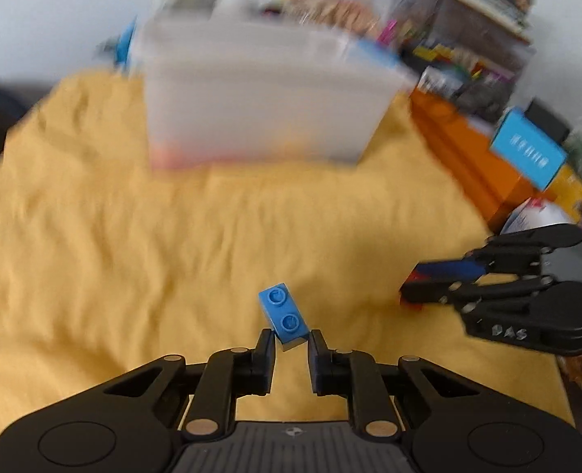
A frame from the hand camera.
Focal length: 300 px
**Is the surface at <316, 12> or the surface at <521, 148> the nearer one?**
The surface at <521, 148>

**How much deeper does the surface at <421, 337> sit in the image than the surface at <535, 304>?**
115 mm

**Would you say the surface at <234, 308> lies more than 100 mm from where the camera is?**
Yes

